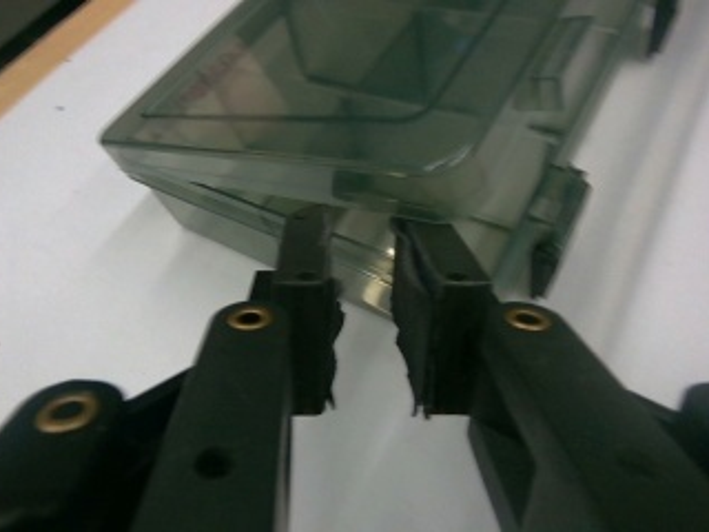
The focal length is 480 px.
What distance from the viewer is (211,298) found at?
0.17m

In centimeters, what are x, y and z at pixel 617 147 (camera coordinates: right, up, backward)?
(9.2, 4.2, -17.2)

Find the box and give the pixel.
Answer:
(348, 100)

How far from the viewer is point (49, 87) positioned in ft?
0.90

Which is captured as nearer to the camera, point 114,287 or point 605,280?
point 605,280

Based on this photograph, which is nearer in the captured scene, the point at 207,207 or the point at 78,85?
the point at 207,207

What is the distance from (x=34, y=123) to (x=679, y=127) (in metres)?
0.30

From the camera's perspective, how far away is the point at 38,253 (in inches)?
7.85

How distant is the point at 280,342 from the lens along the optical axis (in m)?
0.07

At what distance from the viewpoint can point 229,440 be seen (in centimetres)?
5.3

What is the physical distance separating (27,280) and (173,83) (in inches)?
4.08

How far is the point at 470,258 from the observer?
0.289 feet

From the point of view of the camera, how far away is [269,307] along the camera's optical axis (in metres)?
0.07

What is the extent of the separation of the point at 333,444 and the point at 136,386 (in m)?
0.07

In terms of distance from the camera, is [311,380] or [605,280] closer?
[311,380]

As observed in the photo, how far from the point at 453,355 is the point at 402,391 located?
2.30 inches

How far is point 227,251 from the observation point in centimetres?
18.0

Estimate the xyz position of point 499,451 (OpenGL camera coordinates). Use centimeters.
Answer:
(2.2, -2.9, -7.6)
